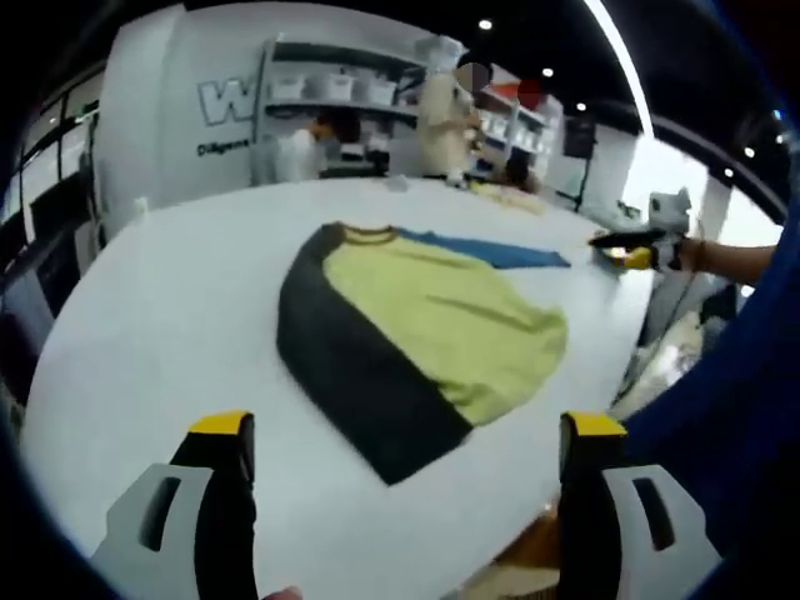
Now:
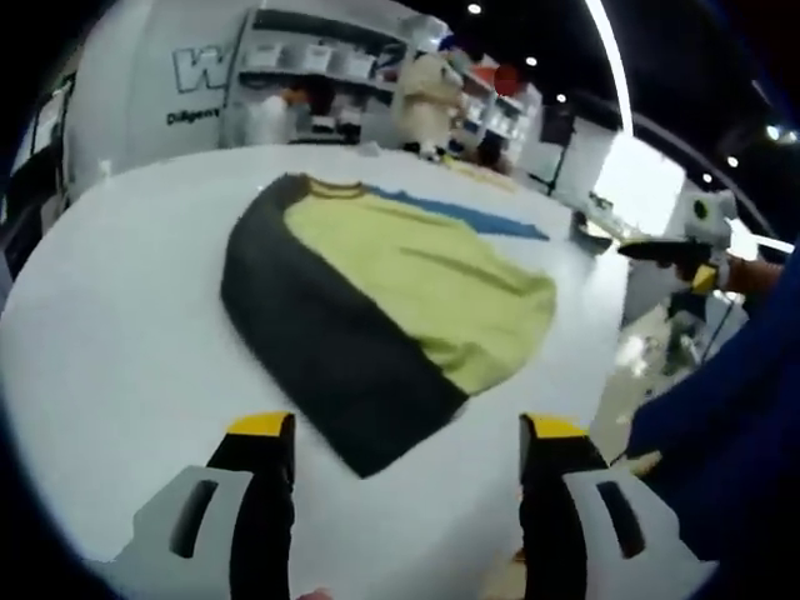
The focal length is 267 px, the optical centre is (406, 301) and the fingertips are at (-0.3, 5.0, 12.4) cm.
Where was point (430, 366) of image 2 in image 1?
[443, 403]
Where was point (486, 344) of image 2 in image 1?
[494, 384]
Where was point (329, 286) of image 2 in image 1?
[361, 334]
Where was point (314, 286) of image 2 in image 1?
[352, 337]
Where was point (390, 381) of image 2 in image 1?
[412, 415]
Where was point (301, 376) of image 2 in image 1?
[346, 413]
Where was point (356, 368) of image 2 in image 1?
[386, 404]
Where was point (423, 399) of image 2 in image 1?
[436, 428]
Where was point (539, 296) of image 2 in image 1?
[550, 334]
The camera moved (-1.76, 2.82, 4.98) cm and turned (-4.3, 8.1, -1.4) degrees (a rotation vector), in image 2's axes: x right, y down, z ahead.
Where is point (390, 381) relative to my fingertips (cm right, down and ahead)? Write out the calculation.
Match in image 1: (412, 415)
Lens distortion: small
Corrected for the turn = (412, 415) rotated by (4.3, -8.1, 1.4) degrees = (372, 392)
Disparity in x = 372 − 390 = -18 px
Pixels from centre = 372 − 406 = -34 px
Depth = (focal length × move right − pixels from centre × move ahead) / disparity = (267 × (-1.76) − (-34) × 4.98) / (-18) = (-469.92 − (-169.32)) / (-18) = -300.6 / (-18) = 16.7 cm
Right of the camera ≈ -1.0 cm
Down from the camera ≈ 5.2 cm
From the fingertips = (right, down, depth) − fingertips = (-1.0, 5.2, 16.7) − (-0.3, 5.0, 12.4) = (-0.7, 0.2, 4.3) cm
Between the fingers? no
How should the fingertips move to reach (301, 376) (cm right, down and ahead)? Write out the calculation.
Match in image 1: (346, 413)
Lens distortion: too large to triangulate
Depth by eye ≈ 15.3 cm
Right of the camera ≈ -6.6 cm
Down from the camera ≈ 4.7 cm
From the fingertips = (right, down, depth) − fingertips = (-6.6, 4.7, 15.3) − (-0.3, 5.0, 12.4) = (-6.3, -0.3, 2.9) cm
Between the fingers? no
